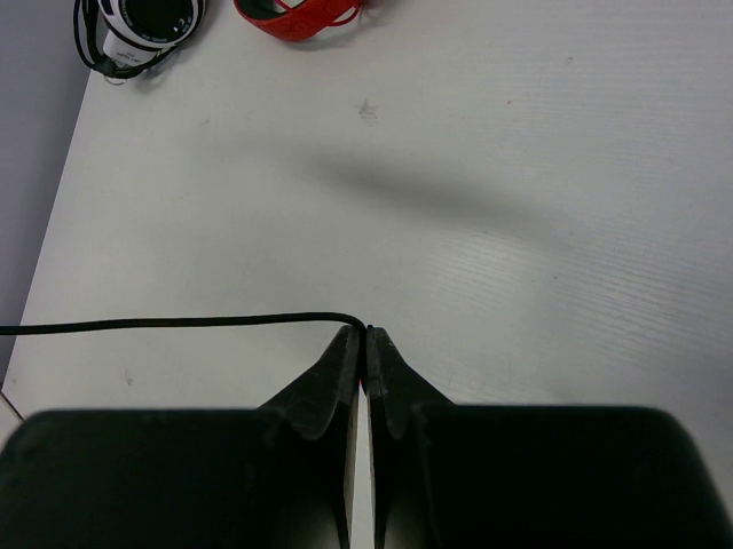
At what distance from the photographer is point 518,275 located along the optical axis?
0.860 feet

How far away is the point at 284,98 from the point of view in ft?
1.279

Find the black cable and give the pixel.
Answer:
(171, 324)

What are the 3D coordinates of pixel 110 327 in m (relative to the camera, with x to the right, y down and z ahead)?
(-0.277, 0.061, 0.492)

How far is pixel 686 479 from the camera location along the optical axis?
0.099 ft

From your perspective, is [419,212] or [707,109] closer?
[707,109]

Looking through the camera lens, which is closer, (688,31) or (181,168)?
(688,31)

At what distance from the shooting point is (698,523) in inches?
1.11

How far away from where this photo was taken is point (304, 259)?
0.353 m

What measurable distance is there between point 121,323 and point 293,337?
9.53 inches

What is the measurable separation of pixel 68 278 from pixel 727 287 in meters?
0.646

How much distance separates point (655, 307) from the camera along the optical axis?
0.223 m

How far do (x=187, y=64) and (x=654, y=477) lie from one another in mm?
549

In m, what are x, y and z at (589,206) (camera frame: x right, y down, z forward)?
(0.124, -0.036, 0.246)

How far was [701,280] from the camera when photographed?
21.4 centimetres

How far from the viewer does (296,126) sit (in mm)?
377

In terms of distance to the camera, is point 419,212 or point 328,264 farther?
point 328,264

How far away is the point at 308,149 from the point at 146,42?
0.771 feet
